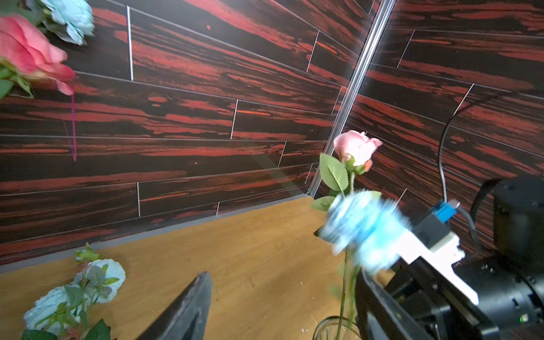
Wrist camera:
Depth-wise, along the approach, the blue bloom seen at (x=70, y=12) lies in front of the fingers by 24.6 cm.
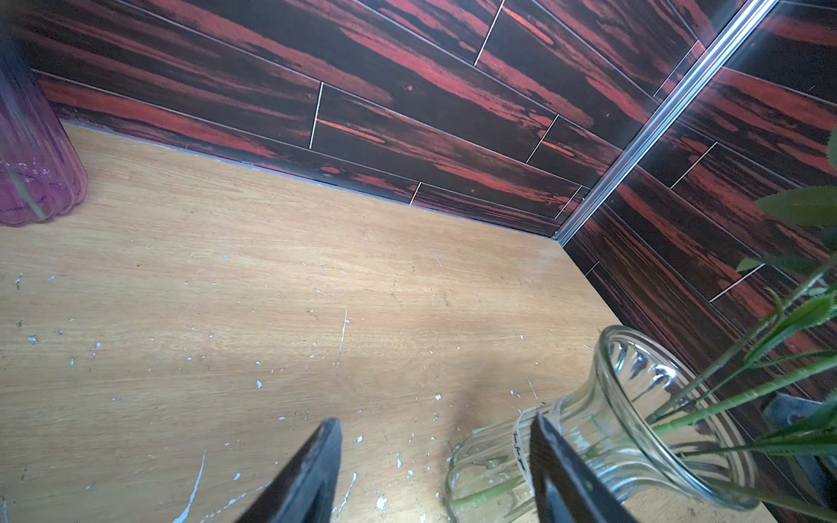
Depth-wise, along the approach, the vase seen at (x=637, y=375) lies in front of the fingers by 8.5 cm.
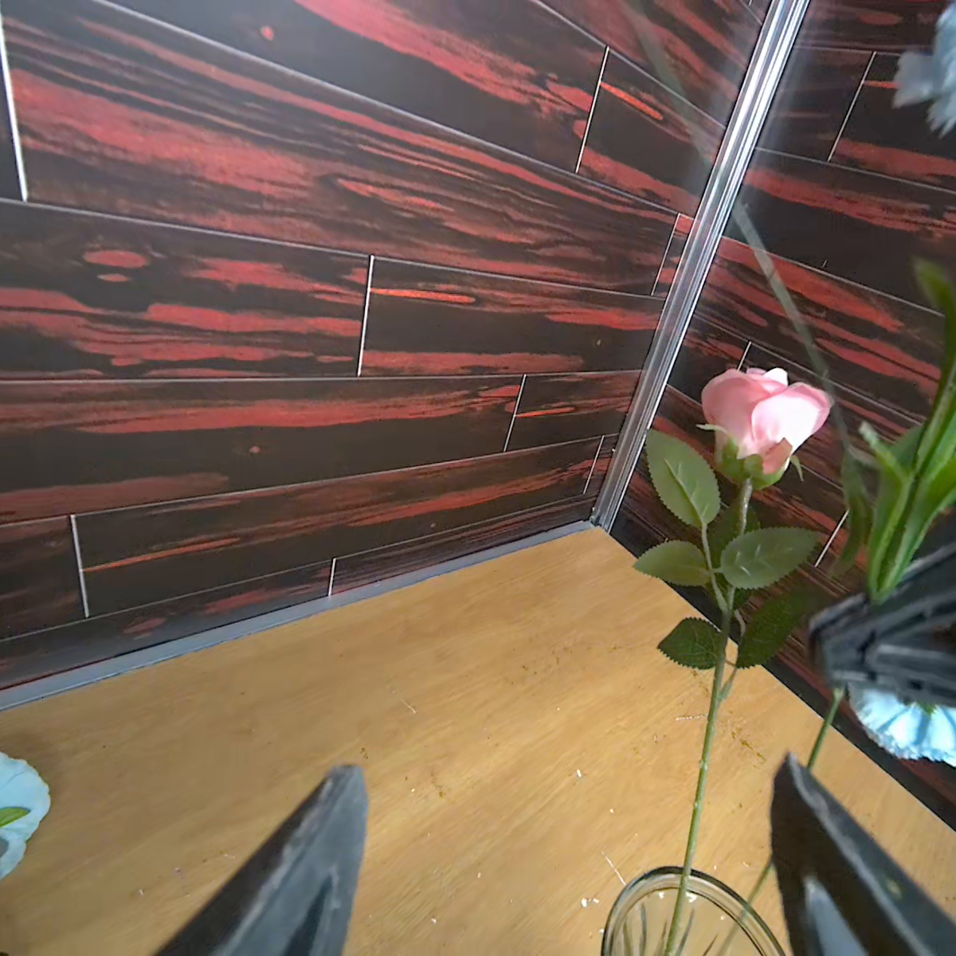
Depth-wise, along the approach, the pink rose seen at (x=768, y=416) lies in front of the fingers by 19.4 cm.
